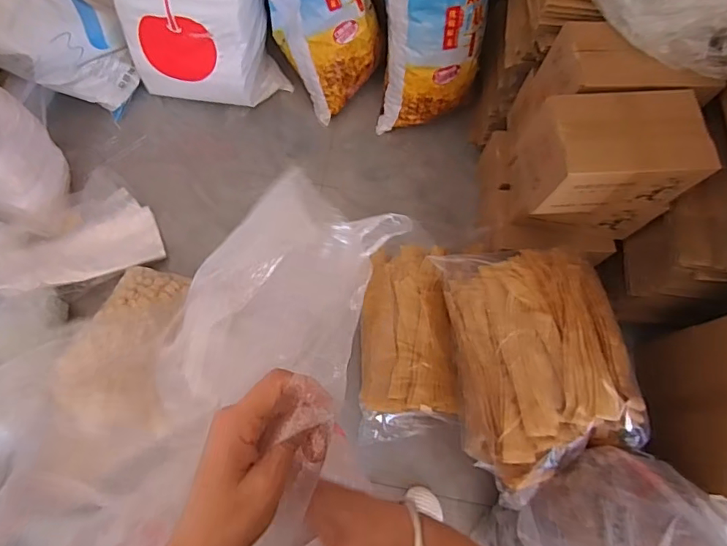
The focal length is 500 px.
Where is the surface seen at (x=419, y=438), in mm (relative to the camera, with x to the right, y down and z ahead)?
(129, 404, 1320)

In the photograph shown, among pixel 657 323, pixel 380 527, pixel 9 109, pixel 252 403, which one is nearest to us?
pixel 252 403

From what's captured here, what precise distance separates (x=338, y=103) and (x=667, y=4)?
0.844 meters

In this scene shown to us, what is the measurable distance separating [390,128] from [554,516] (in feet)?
3.550

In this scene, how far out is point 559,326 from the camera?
107.1cm

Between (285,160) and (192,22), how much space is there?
1.604 feet

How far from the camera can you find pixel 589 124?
954 mm

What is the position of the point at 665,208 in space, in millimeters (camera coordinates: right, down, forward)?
(624, -143, 1126)

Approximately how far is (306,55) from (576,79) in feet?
2.510

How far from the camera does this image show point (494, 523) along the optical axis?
1.195 m

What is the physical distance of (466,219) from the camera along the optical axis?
1641 mm

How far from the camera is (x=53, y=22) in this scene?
1231mm

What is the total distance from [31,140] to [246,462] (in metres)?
1.235

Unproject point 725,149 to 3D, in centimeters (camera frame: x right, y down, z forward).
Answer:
(71.0, -25.1, 106.5)

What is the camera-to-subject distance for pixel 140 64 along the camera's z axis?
4.505 feet

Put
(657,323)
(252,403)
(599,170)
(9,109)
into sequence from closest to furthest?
1. (252,403)
2. (599,170)
3. (9,109)
4. (657,323)

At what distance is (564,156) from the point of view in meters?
0.967

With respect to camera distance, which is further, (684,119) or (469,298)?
(469,298)

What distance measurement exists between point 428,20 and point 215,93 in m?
0.652

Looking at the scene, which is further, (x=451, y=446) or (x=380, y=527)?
(x=451, y=446)

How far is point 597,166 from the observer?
0.959 metres

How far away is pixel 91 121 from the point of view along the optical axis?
1.490m

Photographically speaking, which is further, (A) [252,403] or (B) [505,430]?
(B) [505,430]
